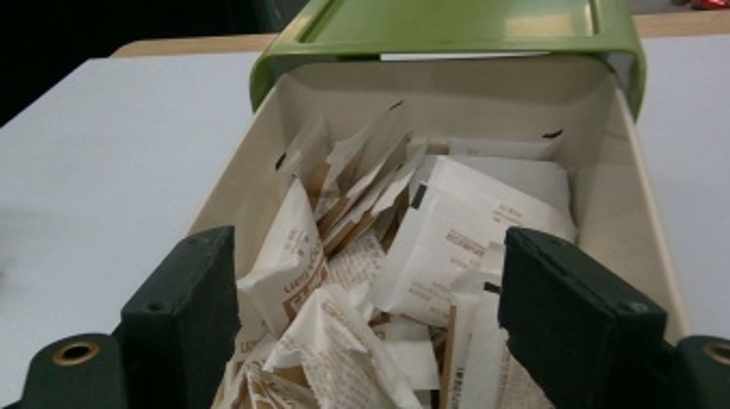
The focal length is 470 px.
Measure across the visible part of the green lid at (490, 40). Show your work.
Actual size ≈ 13.7 cm
Edges: (279, 36), (639, 44)
Size in the image = sqrt((639 - 279)^2 + (44 - 36)^2) = 360 px
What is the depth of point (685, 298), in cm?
22.7
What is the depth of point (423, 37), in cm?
18.8
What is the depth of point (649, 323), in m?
0.07
